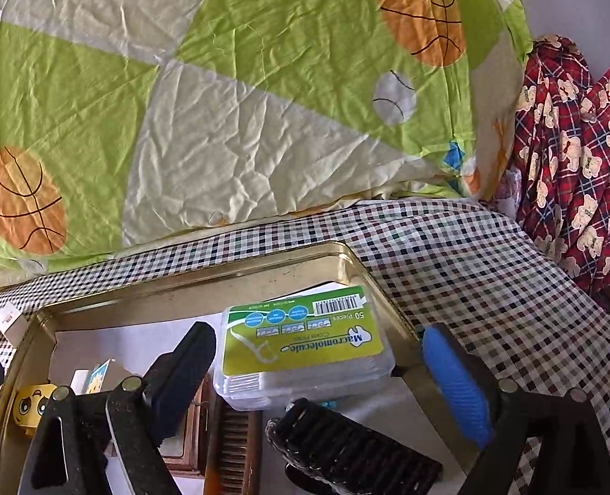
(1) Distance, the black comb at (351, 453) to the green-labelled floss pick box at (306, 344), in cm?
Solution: About 5.1 cm.
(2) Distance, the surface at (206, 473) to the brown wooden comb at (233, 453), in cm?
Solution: About 1.9 cm.
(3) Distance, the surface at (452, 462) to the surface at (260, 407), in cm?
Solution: About 10.1 cm.
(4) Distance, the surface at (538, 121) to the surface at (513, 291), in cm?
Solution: About 37.1 cm.
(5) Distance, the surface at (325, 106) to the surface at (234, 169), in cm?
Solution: About 12.0 cm.
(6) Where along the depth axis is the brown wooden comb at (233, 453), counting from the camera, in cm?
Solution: Somewhere near 11.2 cm.
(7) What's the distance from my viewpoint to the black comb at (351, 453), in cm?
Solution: Close to 8.5 cm.
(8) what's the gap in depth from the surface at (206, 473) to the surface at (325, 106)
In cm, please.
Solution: I'd say 18.2 cm.
